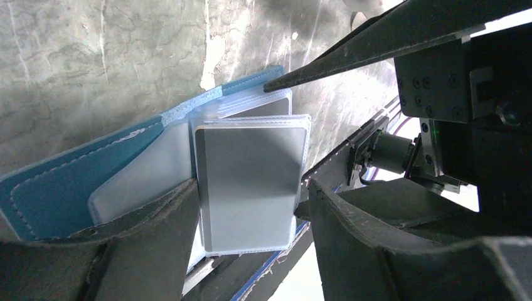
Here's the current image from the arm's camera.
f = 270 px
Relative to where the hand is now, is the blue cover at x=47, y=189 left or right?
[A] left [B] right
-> [A] left
